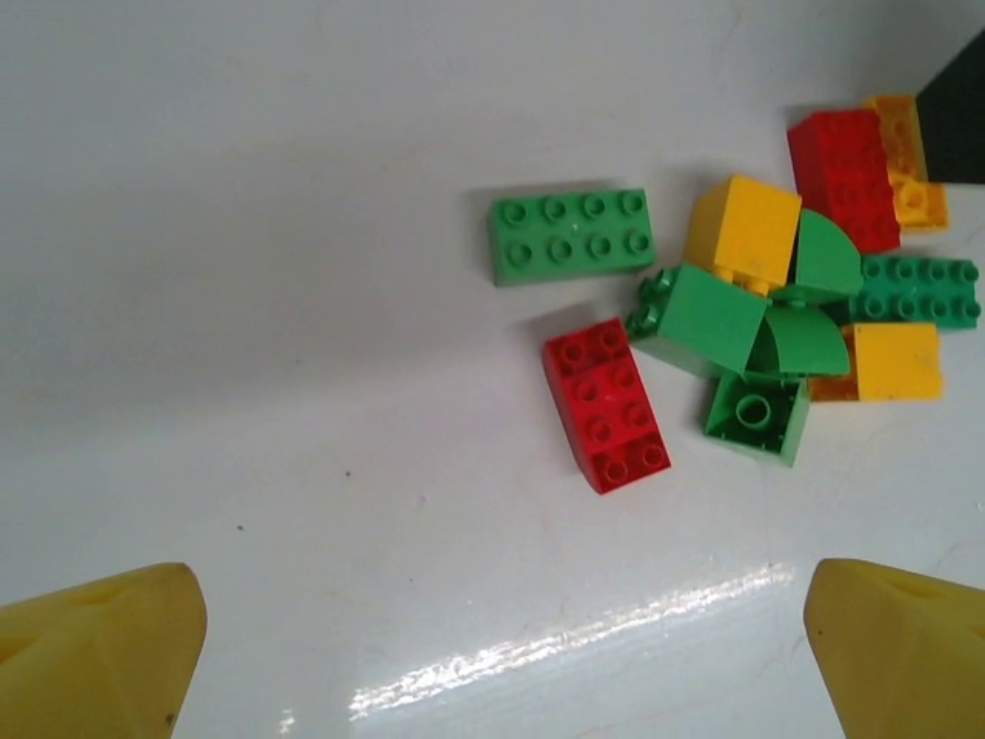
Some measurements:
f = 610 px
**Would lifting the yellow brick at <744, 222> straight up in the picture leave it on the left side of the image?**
No

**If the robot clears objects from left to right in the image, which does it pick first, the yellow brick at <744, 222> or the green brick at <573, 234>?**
The green brick

